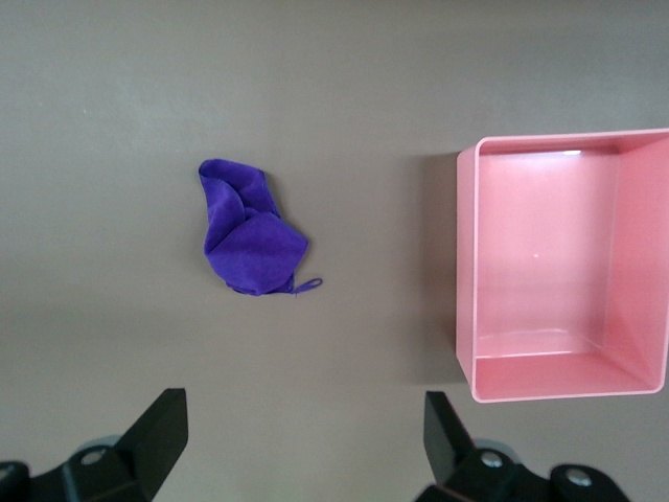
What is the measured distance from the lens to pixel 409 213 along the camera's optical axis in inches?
21.94

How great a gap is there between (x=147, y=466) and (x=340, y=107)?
487mm

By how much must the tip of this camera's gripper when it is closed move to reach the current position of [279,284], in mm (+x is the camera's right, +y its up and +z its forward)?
(-67, 16, 385)

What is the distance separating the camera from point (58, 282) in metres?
0.57

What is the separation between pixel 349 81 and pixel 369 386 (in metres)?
0.43

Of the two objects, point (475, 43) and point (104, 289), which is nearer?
point (475, 43)

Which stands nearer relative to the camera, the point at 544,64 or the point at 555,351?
the point at 544,64

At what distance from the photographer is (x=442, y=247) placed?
0.57 m

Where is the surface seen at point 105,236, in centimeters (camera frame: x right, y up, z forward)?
(-32.3, 2.2, 56.0)

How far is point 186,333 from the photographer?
588 mm

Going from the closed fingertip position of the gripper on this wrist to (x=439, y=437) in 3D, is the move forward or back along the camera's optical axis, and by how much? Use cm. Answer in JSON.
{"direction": "back", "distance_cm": 3.8}

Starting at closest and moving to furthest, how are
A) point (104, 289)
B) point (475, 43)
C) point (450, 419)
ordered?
1. point (450, 419)
2. point (475, 43)
3. point (104, 289)

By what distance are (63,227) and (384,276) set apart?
1.484 feet

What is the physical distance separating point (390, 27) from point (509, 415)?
58.1 cm

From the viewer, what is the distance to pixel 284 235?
53.4 cm

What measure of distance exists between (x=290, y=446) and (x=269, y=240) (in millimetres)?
332

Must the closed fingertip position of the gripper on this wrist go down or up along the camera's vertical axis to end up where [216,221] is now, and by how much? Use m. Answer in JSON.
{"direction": "up", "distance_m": 0.099}

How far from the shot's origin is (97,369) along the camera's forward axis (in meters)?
0.60

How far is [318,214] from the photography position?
55.8 centimetres

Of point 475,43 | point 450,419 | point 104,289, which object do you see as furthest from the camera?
point 104,289

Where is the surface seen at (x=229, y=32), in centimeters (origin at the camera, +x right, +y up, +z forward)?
(-13.7, 27.9, 51.0)

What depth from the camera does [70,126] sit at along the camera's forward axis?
20.88 inches

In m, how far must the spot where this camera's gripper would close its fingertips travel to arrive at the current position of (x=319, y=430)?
0.50

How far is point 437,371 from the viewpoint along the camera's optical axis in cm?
60.2

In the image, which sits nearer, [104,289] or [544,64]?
[544,64]

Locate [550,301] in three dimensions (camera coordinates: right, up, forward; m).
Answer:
(0.309, -0.071, 0.582)

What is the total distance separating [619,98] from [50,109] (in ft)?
2.46
